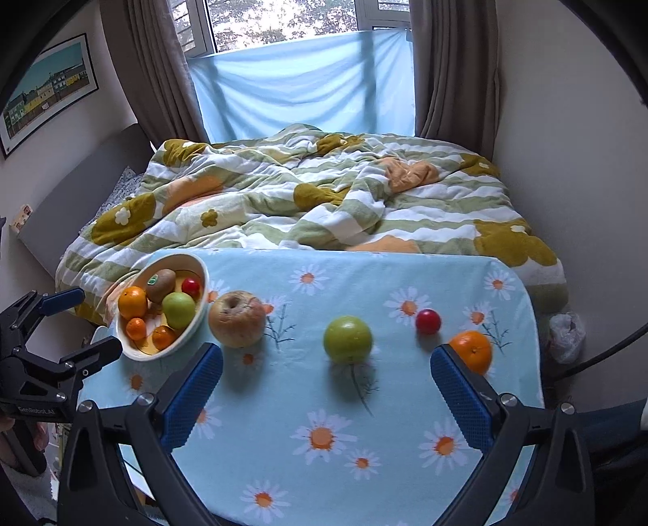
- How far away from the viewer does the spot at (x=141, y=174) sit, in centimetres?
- 111.3 centimetres, roughly.
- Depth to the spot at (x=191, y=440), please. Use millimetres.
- The spot at (x=191, y=440) sits about 224 millimetres away.
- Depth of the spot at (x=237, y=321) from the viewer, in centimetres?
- 25.8 centimetres, roughly.
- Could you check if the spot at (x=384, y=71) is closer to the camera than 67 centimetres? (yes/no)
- no
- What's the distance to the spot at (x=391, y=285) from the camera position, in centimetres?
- The spot at (x=391, y=285) sits about 33.5 centimetres away.
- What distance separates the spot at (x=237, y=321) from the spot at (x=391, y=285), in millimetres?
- 207 millimetres or so.
